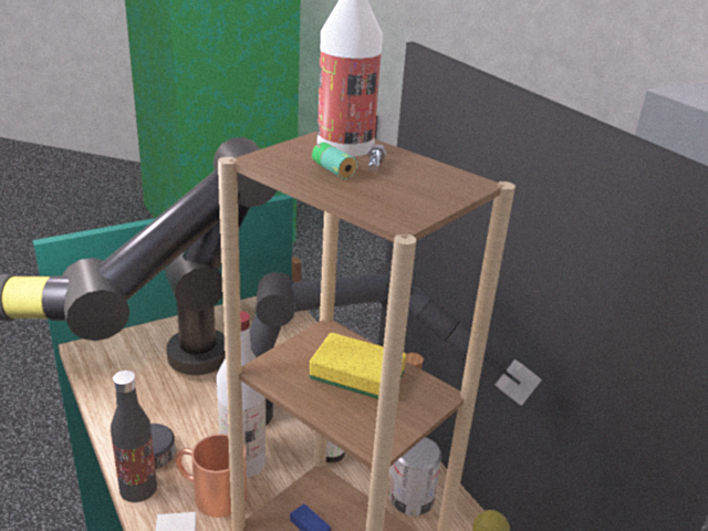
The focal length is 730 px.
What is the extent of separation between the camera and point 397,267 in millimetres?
690

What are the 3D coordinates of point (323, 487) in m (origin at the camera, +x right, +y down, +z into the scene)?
(-0.050, 0.366, 1.201)

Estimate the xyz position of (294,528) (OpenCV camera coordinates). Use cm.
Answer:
(-9.2, 40.6, 112.7)

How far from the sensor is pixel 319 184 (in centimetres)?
78.1

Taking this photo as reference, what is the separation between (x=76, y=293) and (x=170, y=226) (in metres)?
0.190

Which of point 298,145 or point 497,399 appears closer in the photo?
point 298,145

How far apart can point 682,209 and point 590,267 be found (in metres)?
0.217

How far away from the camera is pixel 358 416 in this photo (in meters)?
0.912

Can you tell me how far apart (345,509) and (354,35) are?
2.432 ft

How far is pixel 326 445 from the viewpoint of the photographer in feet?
4.072

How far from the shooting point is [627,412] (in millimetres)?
1264

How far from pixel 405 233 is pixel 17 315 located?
2.545 ft

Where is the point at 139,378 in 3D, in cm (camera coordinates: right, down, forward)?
(-41.8, 22.2, 142.2)

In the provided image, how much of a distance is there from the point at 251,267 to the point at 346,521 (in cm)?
68.4

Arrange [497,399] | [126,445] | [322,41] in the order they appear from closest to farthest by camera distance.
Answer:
[322,41] < [126,445] < [497,399]

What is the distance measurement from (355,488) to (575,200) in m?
0.617

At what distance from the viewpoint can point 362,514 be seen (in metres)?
1.157

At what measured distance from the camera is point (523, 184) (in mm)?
1372

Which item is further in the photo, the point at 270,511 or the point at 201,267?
the point at 201,267

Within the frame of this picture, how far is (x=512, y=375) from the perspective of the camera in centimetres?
132.5

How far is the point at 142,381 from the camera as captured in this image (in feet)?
4.648

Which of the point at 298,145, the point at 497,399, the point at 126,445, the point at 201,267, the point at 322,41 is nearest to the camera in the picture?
the point at 322,41
